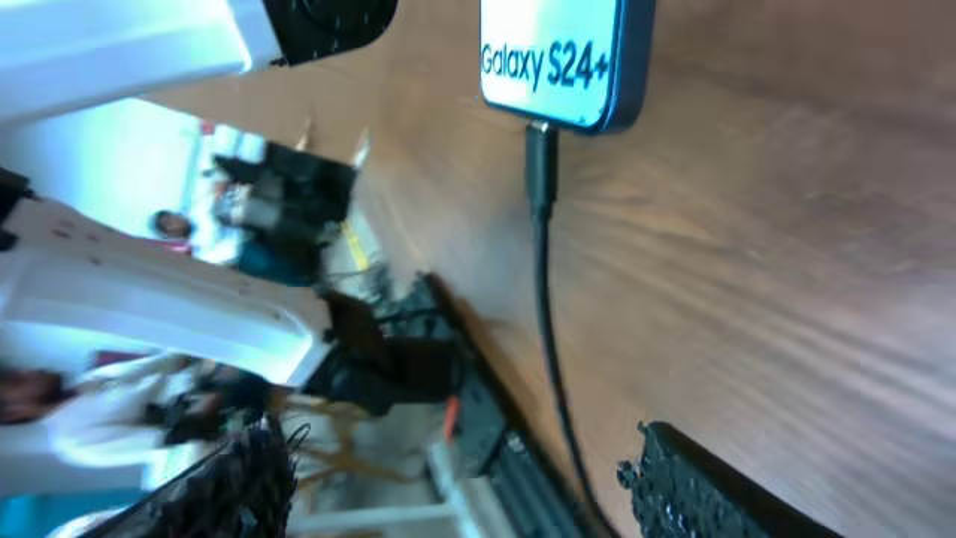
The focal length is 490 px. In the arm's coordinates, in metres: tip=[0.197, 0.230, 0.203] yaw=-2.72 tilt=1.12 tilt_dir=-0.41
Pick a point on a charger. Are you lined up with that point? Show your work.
Charger: pixel (541, 165)
Going straight down, the gripper lands at: (870, 432)
Offset right in the picture ≈ -0.003 m
Offset up in the picture ≈ 0.070 m
Picture right, in the arm's axes = (cos(yaw), sin(yaw)) = (cos(-2.72), sin(-2.72)) = (-0.912, -0.409)
Picture up, in the arm's axes = (-sin(yaw), cos(yaw)) = (0.409, -0.912)
Move = offset right * picture right + offset up * picture up = -0.003 * (-0.912, -0.409) + 0.070 * (0.409, -0.912) = (0.031, -0.063) m
New position = tip + move = (0.197, 0.230) + (0.031, -0.063) = (0.228, 0.167) m
Distance to move = sqrt(0.031^2 + (-0.063)^2) = 0.070 m
Lined up (within 0.02 m)? 0.070 >= 0.02, so no
